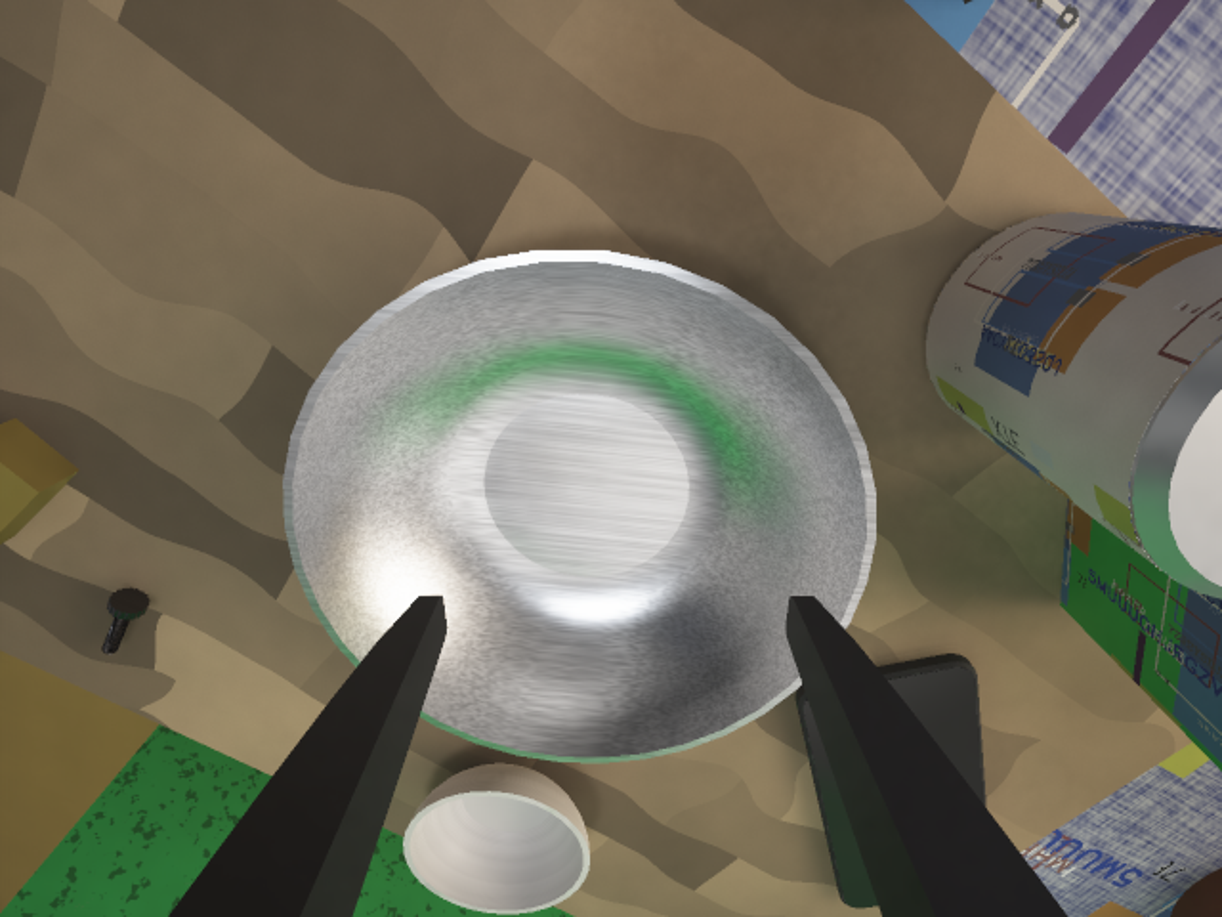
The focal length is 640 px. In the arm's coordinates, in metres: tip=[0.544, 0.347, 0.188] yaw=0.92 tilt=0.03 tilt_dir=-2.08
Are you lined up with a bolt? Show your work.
Bolt: at (123, 610)
Going straight down, the gripper lands at: (622, 441)
Gap right in the image ≈ -0.208 m
Gap up in the image ≈ -0.075 m
Image right, in the arm's axes = (cos(yaw), sin(yaw)) = (cos(0.92), sin(0.92)) = (0.606, 0.796)
Image up, in the arm's axes = (-sin(yaw), cos(yaw)) = (-0.796, 0.606)
Move = gap right × image right + gap up × image up = -0.208 × (0.606, 0.796) + (-0.075) × (-0.796, 0.606) = (-0.066, -0.211) m
Target = tip + move = (0.544, 0.347) + (-0.066, -0.211) = (0.478, 0.136) m
Distance to move = √((-0.066)² + (-0.211)²) = 0.221 m
Lined up (within 0.02 m)? 0.221 ≥ 0.02, so no
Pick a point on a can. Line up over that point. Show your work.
Can: at (1098, 373)
Going straight down, the gripper lands at: (622, 441)
Gap right in the image ≈ 0.105 m
Gap up in the image ≈ 0.051 m
Image right, in the arm's axes = (cos(yaw), sin(yaw)) = (cos(0.92), sin(0.92)) = (0.606, 0.796)
Image up, in the arm's axes = (-sin(yaw), cos(yaw)) = (-0.796, 0.606)
Move = gap right × image right + gap up × image up = 0.105 × (0.606, 0.796) + 0.051 × (-0.796, 0.606) = (0.023, 0.114) m
Target = tip + move = (0.544, 0.347) + (0.023, 0.114) = (0.567, 0.461) m
Distance to move = √(0.023² + 0.114²) = 0.116 m
Lined up to begin with (within 0.02 m)? 0.116 ≥ 0.02, so no
